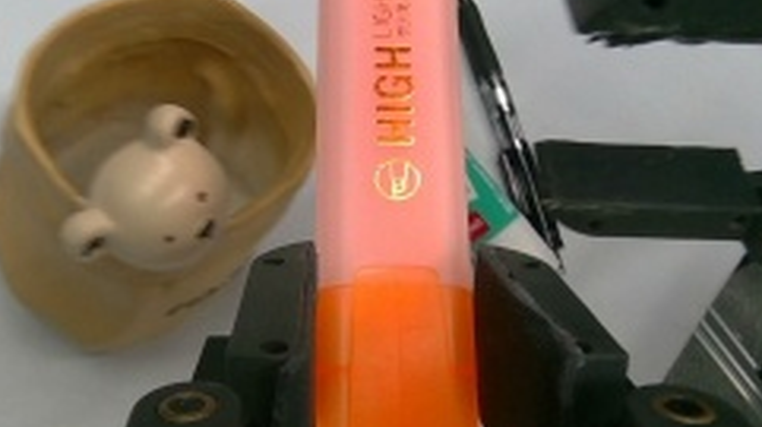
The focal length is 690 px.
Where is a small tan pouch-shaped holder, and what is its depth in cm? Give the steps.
Pixel: (162, 45)
Opposite edges: (26, 305), (248, 9)
Size in pixels = √((248 - 26)² + (305 - 9)²) = 370 px
Actual size ≈ 10.2 cm
Distance = focal length × actual size / size in pixels = 690 × 10.2 / 370 = 19.0 cm
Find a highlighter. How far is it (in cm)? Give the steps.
Pixel: (396, 403)
Opposite edges: (317, 240), (466, 240)
Size in pixels = 466 - 317 = 149 px
Actual size ≈ 2.1 cm
Distance = focal length × actual size / size in pixels = 690 × 2.1 / 149 = 9.7 cm
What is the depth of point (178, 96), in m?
0.211
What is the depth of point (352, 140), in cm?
9.9
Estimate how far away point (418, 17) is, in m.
0.104
